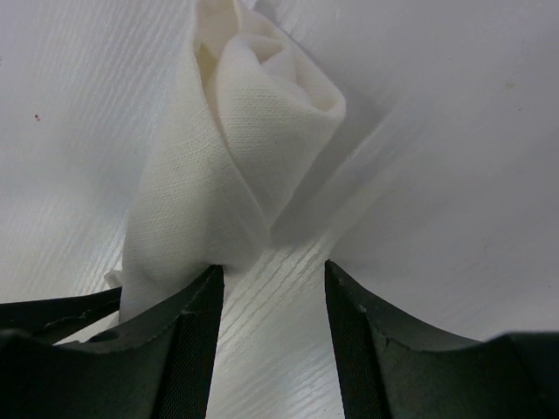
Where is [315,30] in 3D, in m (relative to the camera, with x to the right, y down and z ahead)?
(0.013, -0.063, 0.118)

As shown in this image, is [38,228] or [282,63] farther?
[38,228]

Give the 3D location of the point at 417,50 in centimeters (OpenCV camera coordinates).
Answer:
(4.6, -5.3, 11.2)

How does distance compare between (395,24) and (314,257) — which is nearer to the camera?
(395,24)

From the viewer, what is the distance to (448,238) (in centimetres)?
13.3

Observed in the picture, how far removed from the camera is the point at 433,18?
107mm

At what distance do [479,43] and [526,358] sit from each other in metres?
0.106

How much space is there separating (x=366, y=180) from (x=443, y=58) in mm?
48

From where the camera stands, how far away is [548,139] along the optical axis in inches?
4.37

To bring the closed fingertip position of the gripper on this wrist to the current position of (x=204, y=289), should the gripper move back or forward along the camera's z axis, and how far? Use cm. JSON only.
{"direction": "back", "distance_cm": 4.3}

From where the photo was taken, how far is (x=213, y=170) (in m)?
0.116

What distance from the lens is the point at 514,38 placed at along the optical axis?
0.340ft

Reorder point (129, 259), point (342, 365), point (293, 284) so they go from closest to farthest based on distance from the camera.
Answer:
point (342, 365)
point (129, 259)
point (293, 284)

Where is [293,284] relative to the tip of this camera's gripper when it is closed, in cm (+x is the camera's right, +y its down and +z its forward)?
(1.0, 1.4, 1.3)

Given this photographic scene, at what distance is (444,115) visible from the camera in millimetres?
117

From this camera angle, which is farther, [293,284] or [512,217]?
[293,284]

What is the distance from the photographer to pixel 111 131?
6.20 inches

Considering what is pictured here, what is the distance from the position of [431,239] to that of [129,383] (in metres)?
0.118

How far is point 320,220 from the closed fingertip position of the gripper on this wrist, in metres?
0.026

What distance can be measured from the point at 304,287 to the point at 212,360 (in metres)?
0.057

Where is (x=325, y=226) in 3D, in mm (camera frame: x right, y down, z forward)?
(20, 7, 145)

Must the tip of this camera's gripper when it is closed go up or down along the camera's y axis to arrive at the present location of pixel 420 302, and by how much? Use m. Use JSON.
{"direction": "down", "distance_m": 0.019}

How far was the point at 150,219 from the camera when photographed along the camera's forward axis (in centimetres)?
12.8

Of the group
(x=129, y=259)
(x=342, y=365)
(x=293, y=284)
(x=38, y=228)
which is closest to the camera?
(x=342, y=365)

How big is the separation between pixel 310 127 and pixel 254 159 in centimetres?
2.3

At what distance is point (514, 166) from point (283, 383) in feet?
0.515

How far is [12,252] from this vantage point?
0.705 ft
